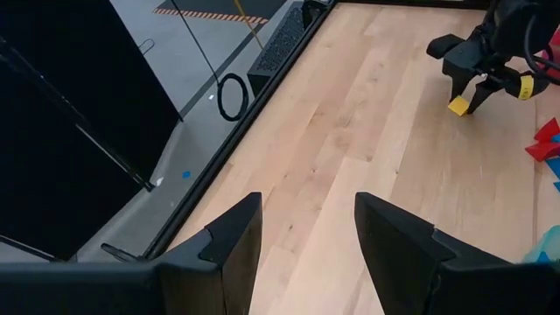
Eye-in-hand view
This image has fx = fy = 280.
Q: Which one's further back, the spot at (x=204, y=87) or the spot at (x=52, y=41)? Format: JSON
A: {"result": "spot at (x=204, y=87)"}
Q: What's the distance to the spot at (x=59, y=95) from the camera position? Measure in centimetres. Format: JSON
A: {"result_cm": 111}
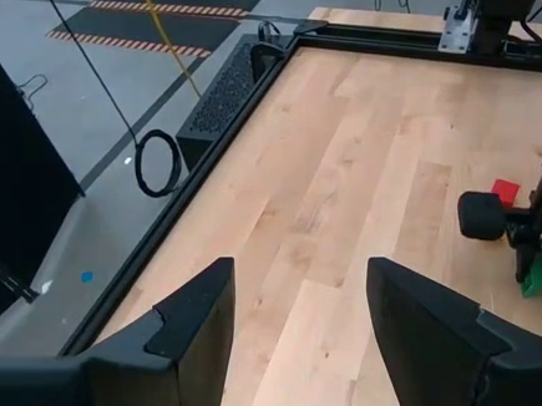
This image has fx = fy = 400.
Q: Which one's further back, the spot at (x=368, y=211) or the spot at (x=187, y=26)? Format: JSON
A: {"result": "spot at (x=187, y=26)"}
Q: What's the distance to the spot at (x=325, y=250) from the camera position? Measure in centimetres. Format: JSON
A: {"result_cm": 53}
